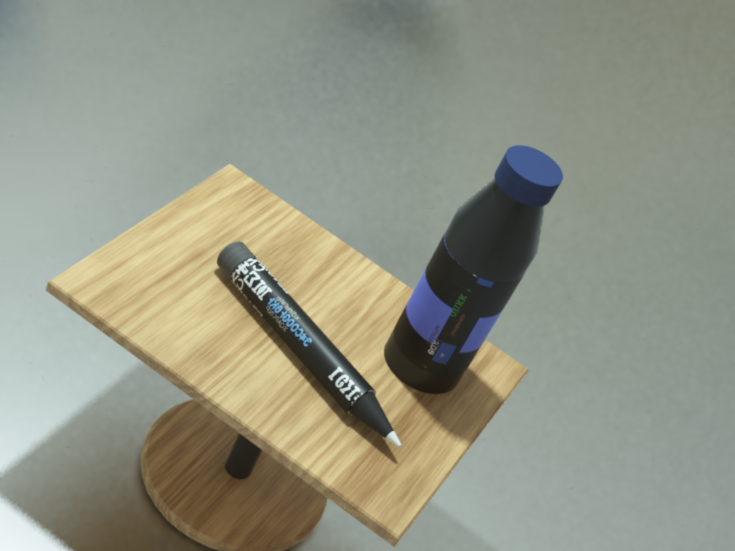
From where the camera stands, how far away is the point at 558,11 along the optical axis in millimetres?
1403

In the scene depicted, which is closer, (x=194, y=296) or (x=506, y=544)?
(x=194, y=296)

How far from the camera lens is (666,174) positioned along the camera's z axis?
1218mm

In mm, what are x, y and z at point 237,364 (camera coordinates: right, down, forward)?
(-65, 45, 634)

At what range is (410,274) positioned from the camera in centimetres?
95.6

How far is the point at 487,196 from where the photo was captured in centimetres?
60.6

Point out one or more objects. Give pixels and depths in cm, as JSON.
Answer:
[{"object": "marker", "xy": [304, 338], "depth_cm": 64.2}]

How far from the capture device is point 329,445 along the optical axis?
61.6 centimetres

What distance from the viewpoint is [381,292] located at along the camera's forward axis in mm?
717

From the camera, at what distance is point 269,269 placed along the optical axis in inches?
27.40

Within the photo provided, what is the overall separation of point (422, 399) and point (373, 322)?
5.7 centimetres

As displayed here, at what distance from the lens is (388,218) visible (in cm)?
99.9

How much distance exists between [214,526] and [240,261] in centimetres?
15.6

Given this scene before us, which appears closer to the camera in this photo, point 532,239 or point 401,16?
point 532,239

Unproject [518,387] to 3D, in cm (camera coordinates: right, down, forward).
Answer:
(10.9, 8.0, 90.6)

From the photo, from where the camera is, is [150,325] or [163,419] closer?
[150,325]

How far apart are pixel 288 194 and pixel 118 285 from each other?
1.129 feet

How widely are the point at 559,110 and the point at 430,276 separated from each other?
63.9 cm
